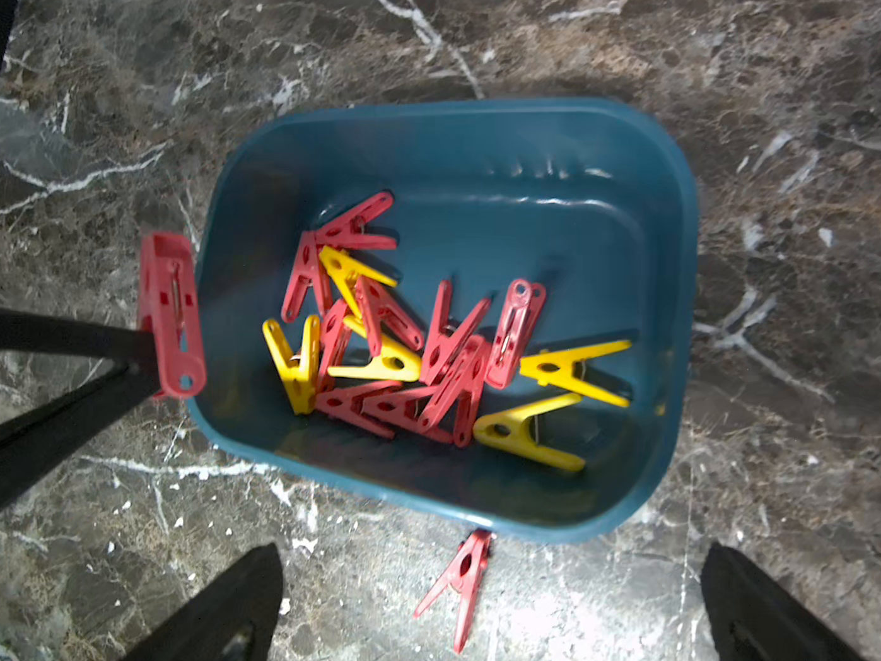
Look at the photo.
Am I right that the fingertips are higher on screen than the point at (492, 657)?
yes
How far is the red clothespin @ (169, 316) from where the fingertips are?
approx. 13.2 cm
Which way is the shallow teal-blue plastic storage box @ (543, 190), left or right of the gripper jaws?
right
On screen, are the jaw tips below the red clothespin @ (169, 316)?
yes
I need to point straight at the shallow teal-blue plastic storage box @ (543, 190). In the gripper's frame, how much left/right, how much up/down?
right: 2.8 cm, then up: 4.3 cm
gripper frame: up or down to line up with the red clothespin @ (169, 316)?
up
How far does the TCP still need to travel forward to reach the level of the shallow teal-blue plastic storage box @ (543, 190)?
approx. 17.9 cm
